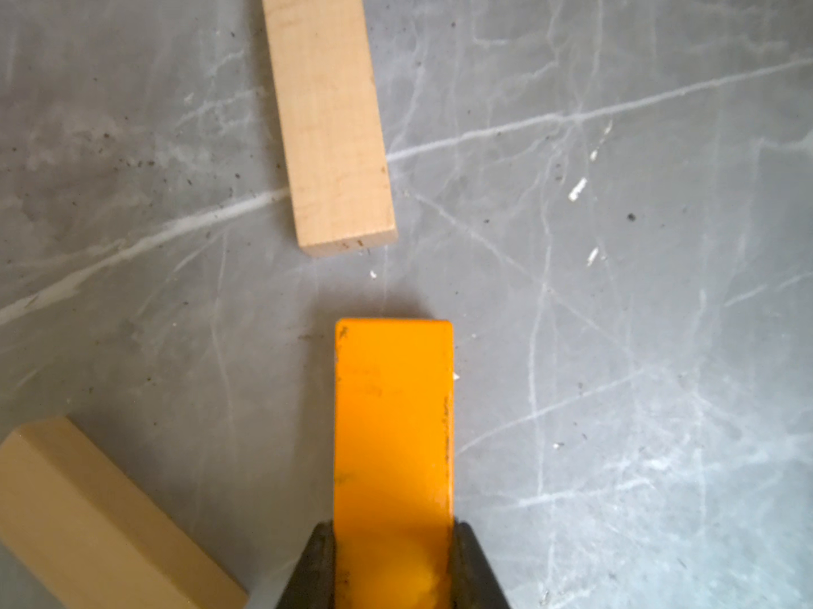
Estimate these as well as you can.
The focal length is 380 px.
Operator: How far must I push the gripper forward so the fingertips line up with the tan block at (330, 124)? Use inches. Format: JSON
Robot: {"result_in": 1.6}
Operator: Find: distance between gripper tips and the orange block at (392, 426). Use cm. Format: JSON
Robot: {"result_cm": 3.1}
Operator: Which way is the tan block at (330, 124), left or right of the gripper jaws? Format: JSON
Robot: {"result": "left"}
